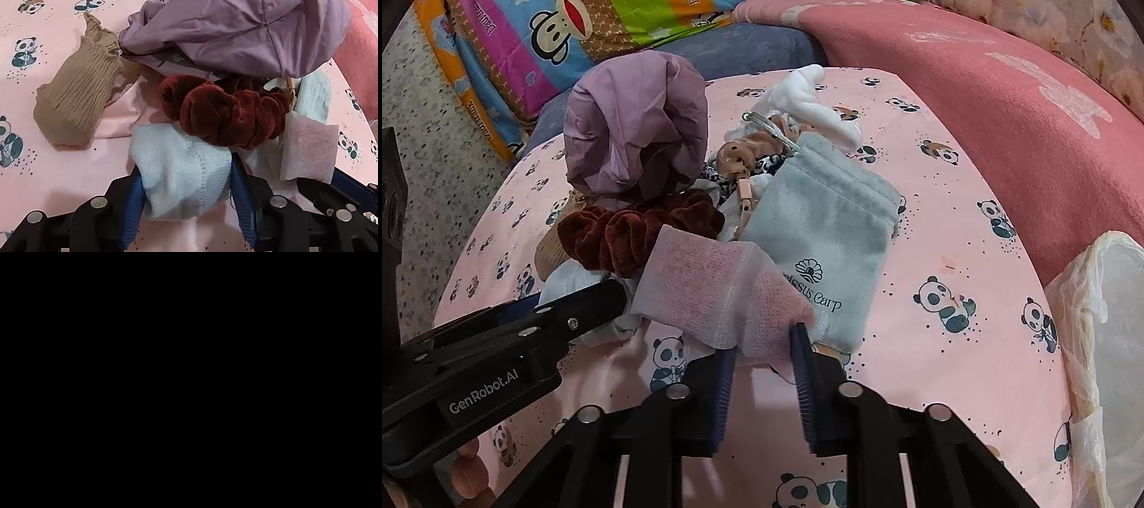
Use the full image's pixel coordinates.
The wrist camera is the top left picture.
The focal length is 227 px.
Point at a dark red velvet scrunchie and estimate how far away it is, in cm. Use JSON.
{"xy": [221, 114], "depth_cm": 10.3}
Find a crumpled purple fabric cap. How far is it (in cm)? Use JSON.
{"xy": [240, 22], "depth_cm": 9.8}
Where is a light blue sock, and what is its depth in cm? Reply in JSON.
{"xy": [181, 173], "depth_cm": 9.5}
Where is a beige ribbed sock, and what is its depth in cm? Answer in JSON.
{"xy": [78, 96], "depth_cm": 12.3}
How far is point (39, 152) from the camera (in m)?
0.120
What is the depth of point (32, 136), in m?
0.123
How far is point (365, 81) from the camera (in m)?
0.365
